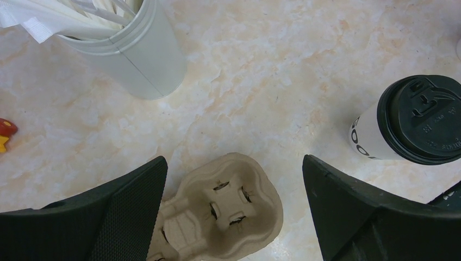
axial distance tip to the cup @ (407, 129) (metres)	0.059
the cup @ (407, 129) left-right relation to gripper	right
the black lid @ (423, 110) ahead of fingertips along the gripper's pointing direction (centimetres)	7.5
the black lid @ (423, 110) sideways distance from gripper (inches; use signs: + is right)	7.0
